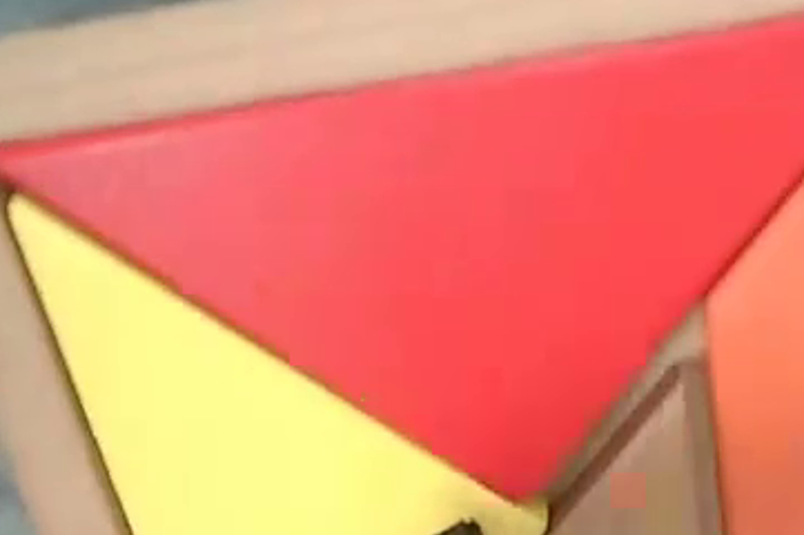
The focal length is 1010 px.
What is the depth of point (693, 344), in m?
0.123
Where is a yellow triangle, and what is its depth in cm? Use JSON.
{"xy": [263, 491], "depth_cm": 12.9}
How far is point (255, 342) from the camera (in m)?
0.121
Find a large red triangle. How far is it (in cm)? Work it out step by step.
Pixel: (466, 246)
Edges: (459, 72), (529, 496)
Size in pixels = √((529 − 459)² + (496 − 72)²) = 430 px
Actual size ≈ 5.1 cm
Depth = focal length × actual size ÷ size in pixels = 1010 × 5.1 ÷ 430 = 12.0 cm
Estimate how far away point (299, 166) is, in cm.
11.0
